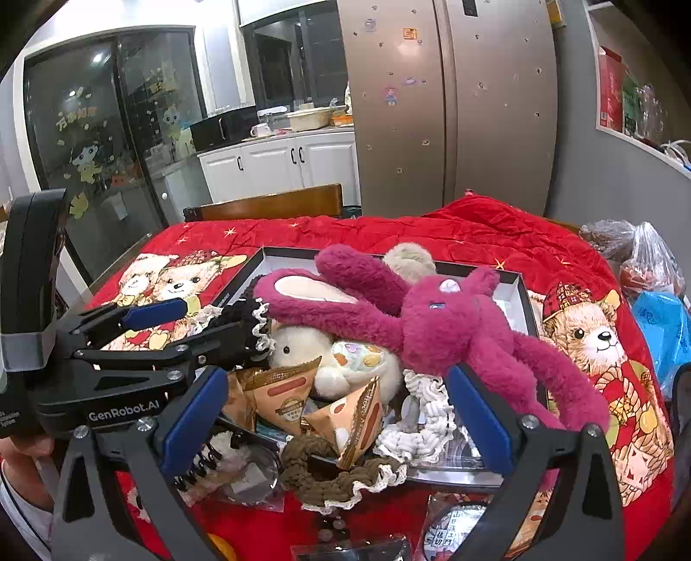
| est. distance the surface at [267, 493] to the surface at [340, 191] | 53.1 centimetres. |
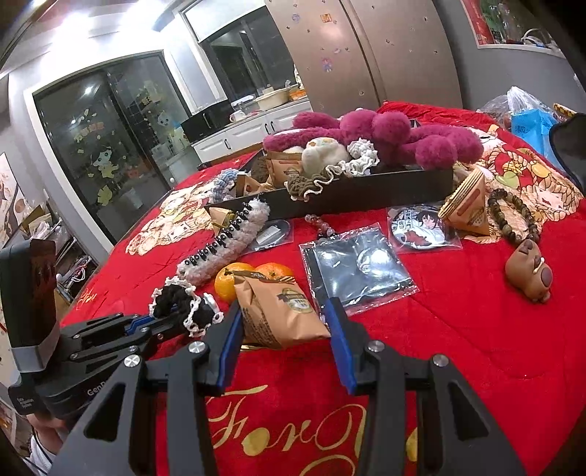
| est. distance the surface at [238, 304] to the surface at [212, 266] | 13.1 centimetres. |
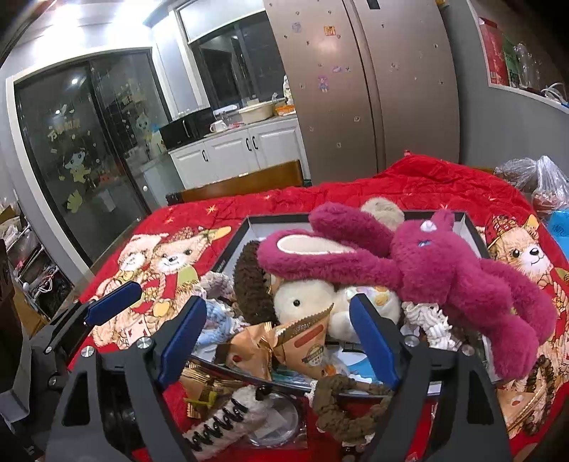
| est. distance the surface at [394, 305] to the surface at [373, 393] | 6.5 centimetres. |
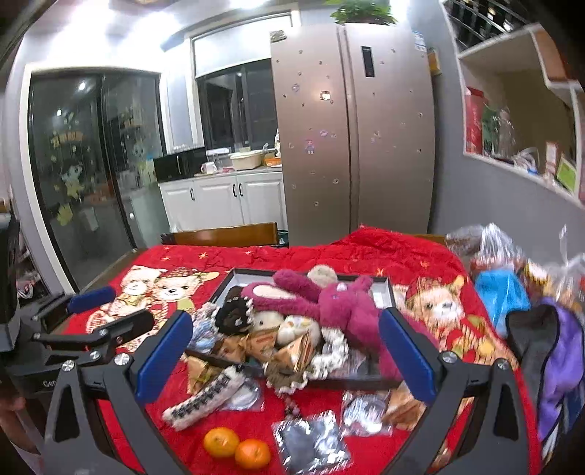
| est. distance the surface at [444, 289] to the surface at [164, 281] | 62.4 centimetres. |
